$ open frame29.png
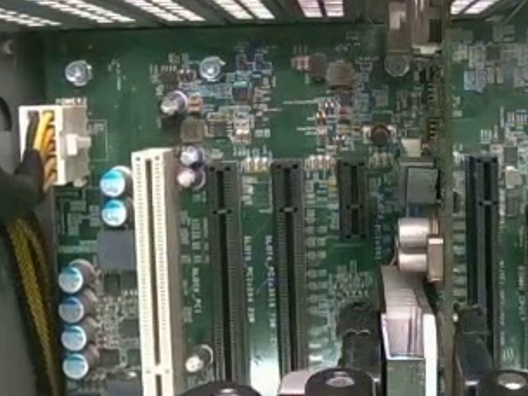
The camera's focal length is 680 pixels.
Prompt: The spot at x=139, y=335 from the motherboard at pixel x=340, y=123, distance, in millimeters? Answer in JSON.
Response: {"value_mm": 94}

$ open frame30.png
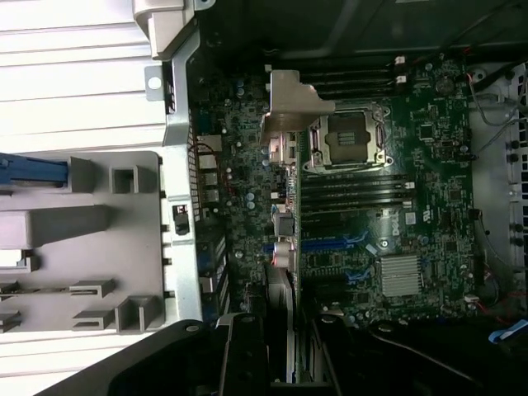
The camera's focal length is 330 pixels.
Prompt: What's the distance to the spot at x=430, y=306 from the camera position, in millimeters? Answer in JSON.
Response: {"value_mm": 371}

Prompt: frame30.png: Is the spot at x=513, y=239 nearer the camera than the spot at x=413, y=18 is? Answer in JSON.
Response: {"value": false}

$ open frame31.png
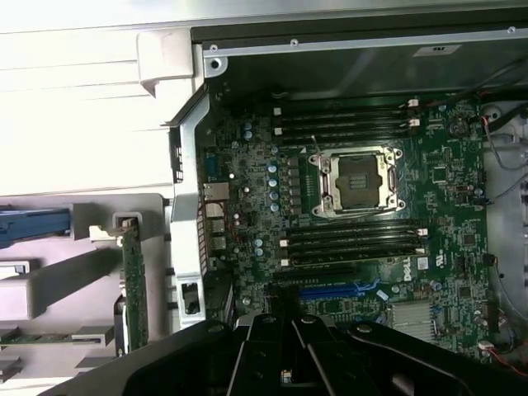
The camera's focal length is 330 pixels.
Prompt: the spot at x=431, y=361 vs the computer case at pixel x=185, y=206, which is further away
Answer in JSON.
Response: {"value": "computer case at pixel x=185, y=206"}

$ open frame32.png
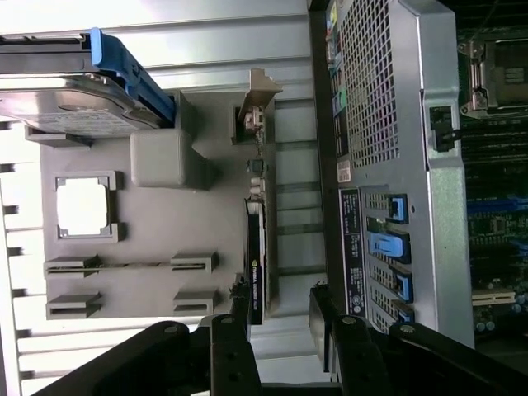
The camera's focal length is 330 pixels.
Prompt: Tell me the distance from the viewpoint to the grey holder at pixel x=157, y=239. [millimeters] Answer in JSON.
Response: {"value_mm": 303}

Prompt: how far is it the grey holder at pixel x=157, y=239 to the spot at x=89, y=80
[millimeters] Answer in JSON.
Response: {"value_mm": 174}

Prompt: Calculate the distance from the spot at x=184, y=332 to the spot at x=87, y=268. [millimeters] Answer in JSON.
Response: {"value_mm": 223}

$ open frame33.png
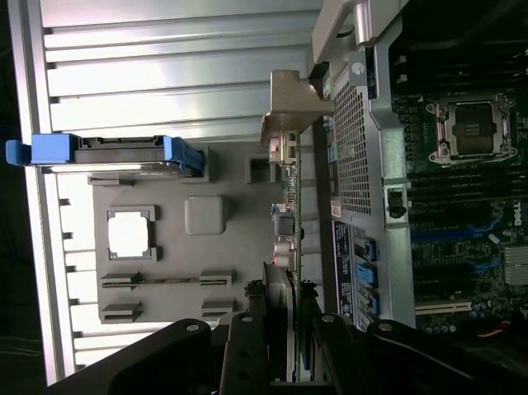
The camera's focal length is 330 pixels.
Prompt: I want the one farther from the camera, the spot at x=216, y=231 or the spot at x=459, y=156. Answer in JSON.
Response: {"value": "spot at x=459, y=156"}

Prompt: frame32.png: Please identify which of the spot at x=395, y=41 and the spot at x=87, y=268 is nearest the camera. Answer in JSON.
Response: {"value": "spot at x=395, y=41"}

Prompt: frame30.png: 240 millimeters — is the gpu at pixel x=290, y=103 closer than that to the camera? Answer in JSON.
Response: {"value": true}

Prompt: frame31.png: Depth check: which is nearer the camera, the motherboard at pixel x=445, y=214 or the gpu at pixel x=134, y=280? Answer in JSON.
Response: {"value": "gpu"}

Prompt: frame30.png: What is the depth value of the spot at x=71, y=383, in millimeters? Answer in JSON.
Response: {"value_mm": 73}

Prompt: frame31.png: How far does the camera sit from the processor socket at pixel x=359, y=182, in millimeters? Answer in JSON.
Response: {"value_mm": 349}

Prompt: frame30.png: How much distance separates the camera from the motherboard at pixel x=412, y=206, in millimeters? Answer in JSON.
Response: {"value_mm": 367}

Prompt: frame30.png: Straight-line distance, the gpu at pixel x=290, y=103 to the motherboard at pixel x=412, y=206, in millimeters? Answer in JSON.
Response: {"value_mm": 299}

